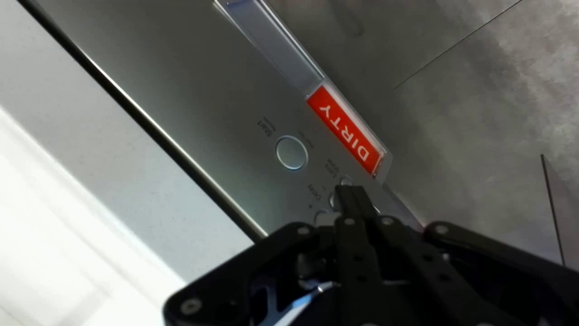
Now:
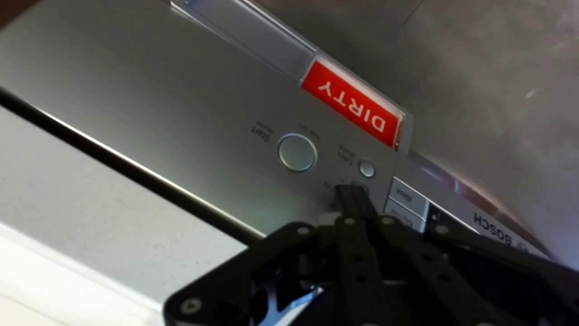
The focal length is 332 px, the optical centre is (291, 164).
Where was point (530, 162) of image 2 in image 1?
hidden
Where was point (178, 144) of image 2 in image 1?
[192, 115]
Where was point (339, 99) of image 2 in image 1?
[334, 123]
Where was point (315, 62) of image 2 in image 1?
[321, 86]
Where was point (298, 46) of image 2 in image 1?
[310, 69]
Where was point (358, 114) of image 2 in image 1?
[348, 140]
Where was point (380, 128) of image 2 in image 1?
[363, 157]
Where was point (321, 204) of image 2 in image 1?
[304, 203]
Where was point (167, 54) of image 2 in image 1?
[201, 39]
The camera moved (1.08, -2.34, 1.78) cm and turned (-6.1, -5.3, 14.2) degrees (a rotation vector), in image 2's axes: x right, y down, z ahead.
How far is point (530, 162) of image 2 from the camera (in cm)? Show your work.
Match in image 1: hidden, so can't triangulate
Depth by eye ≈ 93.6 cm
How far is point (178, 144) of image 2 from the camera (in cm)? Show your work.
Match in image 1: (192, 115)
Lens distortion: small
Corrected for the turn = (192, 115) rotated by (6.1, 5.3, -14.2) degrees = (210, 102)
Parallax in y = 102 - 144 = -42 px
Pixels from centre = 102 - 164 = -62 px
Depth = (focal length * move down - pixels from centre * move ahead) / parallax = (332 * (-2.34) - (-62) * 1.78) / (-42) = (-776.88 - (-110.36)) / (-42) = -666.52 / (-42) = 15.9 cm
